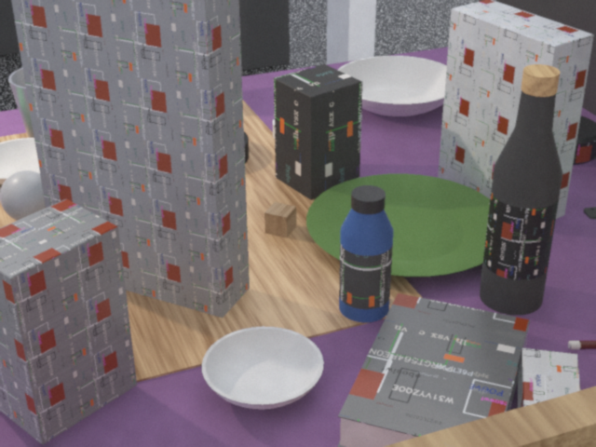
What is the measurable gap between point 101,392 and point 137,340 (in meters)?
0.091

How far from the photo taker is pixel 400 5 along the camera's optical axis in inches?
151.83

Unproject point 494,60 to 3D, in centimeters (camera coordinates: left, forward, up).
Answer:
(-20.5, 97.1, 17.0)

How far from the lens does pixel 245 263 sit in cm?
88.9

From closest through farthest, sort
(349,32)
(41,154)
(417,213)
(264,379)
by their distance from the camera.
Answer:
(264,379) → (41,154) → (417,213) → (349,32)

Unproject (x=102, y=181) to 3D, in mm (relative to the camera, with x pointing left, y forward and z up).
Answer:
(178, 853, 39)

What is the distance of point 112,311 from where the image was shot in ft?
2.411

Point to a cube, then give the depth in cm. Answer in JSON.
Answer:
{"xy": [280, 220], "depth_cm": 98.3}

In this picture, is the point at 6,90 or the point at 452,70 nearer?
the point at 452,70

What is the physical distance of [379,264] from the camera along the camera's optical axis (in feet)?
2.734

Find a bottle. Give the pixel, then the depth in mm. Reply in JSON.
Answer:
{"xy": [523, 201], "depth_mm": 814}

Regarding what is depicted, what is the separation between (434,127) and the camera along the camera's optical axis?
123.6 cm

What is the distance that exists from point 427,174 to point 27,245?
56.6 centimetres

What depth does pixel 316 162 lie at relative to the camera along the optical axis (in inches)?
40.99

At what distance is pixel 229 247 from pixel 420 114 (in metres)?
0.510

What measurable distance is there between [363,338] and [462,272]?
150 millimetres

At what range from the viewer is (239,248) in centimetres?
87.0

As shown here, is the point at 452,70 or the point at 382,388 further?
the point at 452,70

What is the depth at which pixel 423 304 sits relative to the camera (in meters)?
0.836
